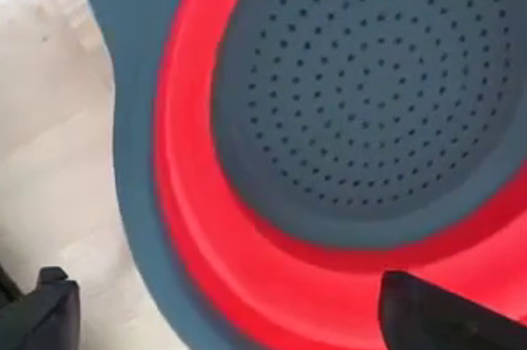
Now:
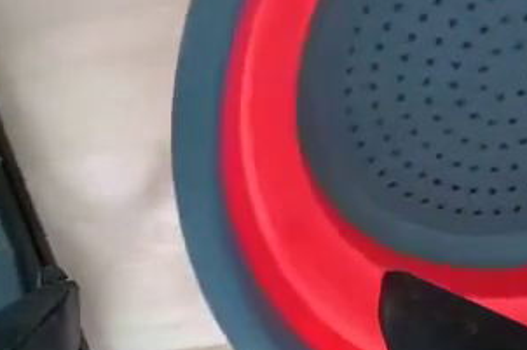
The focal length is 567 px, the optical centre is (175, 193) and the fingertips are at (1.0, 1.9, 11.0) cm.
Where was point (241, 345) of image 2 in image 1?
out of view
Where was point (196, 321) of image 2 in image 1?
out of view
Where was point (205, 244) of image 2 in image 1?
[164, 285]
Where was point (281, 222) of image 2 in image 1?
[224, 250]
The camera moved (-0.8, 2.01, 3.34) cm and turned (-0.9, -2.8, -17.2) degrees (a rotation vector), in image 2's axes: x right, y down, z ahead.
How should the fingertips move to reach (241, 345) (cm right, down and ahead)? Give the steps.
Match in image 1: out of view, so can't triangulate
Estimated depth ≈ 15.3 cm
Right of the camera = (x − centre x) × depth ÷ focal length = (241 − 175) × 15.3 ÷ 567 = 1.8 cm
Down from the camera = (y − centre y) × depth ÷ focal length = (345 − 193) × 15.3 ÷ 567 = 4.1 cm
Offset = (right, down, depth) − fingertips = (1.8, 4.1, 15.3) − (1.0, 1.9, 11.0) = (0.8, 2.2, 4.3) cm
Between the fingers? no
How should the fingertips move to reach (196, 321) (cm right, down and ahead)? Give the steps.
Match in image 1: out of view, so can't triangulate
Estimated depth ≈ 24.4 cm
Right of the camera = (x − centre x) × depth ÷ focal length = (196 − 175) × 24.4 ÷ 567 = 0.9 cm
Down from the camera = (y − centre y) × depth ÷ focal length = (321 − 193) × 24.4 ÷ 567 = 5.5 cm
Offset = (right, down, depth) − fingertips = (0.9, 5.5, 24.4) − (1.0, 1.9, 11.0) = (-0.1, 3.6, 13.4) cm
Between the fingers? no
